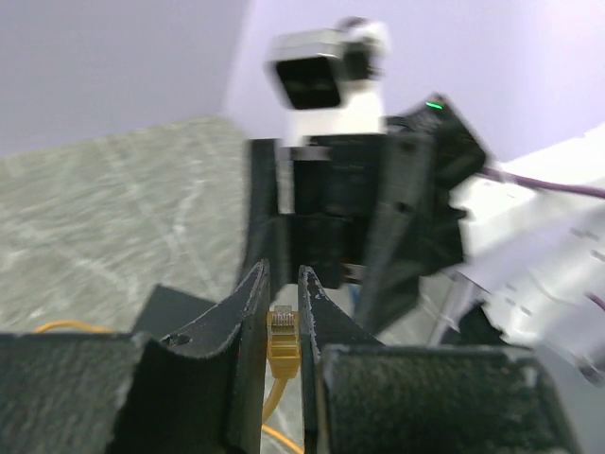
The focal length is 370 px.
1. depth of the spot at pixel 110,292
~47.4 cm
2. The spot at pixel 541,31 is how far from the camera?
~57.6 cm
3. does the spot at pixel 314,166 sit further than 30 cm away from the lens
No
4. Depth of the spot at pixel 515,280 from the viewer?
~46.9 cm
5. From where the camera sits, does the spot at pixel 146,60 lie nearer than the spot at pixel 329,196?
No
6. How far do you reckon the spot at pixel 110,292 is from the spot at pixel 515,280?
~52.1 cm
